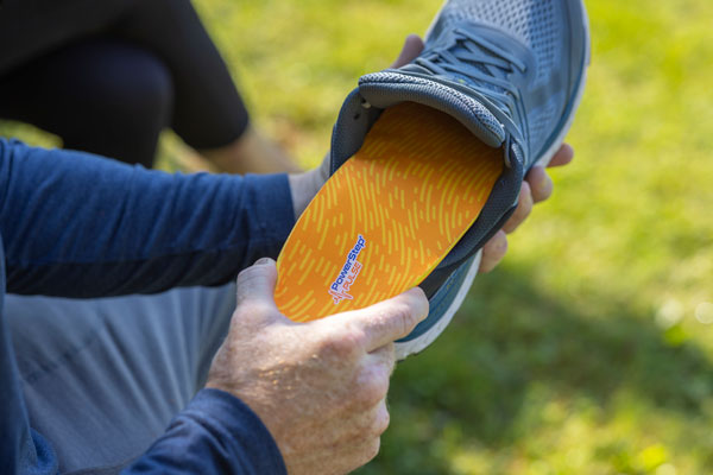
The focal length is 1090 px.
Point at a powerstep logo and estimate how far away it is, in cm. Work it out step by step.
Location: (347, 273)
Opposite edges: (335, 304), (363, 236)
Size in pixels = √((363 − 335)² + (304 − 236)²) = 74 px
Actual size ≈ 4.2 cm
Depth = focal length × actual size ÷ size in pixels = 1090 × 4.2 ÷ 74 = 61.9 cm
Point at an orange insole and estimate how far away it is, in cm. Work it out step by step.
Location: (386, 214)
Opposite edges: (284, 314), (469, 133)
Size in pixels = √((469 − 284)² + (314 − 133)²) = 259 px
Actual size ≈ 15.6 cm
Depth = focal length × actual size ÷ size in pixels = 1090 × 15.6 ÷ 259 = 65.7 cm
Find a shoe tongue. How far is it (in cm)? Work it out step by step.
Location: (435, 99)
Opposite edges: (363, 76), (504, 128)
Size in pixels = √((504 − 363)² + (128 − 76)²) = 150 px
Actual size ≈ 8.7 cm
Depth = focal length × actual size ÷ size in pixels = 1090 × 8.7 ÷ 150 = 63.2 cm
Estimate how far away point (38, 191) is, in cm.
64.8
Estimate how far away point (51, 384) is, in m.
0.621
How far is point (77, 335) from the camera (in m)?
0.653
